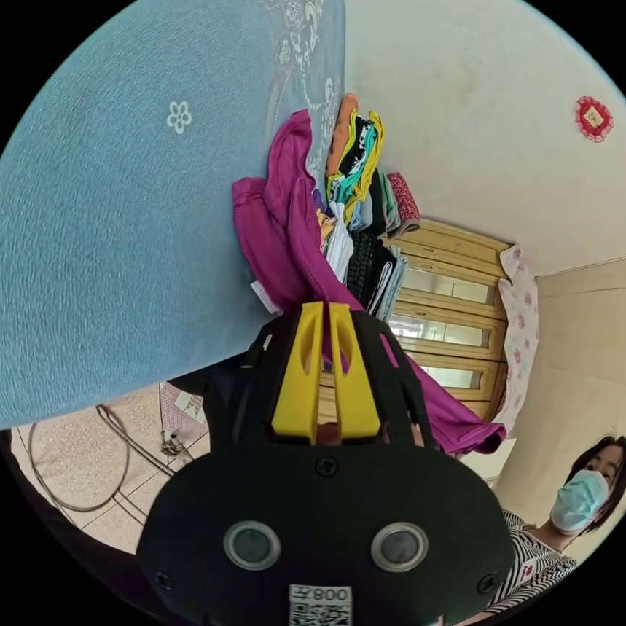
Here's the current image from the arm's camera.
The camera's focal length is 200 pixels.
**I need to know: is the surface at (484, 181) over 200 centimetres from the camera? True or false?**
False

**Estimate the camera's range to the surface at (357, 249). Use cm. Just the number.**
110.6

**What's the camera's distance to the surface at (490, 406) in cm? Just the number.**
157.5

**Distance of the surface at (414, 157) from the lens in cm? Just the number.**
103.5

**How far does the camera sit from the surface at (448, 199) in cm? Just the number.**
136.7

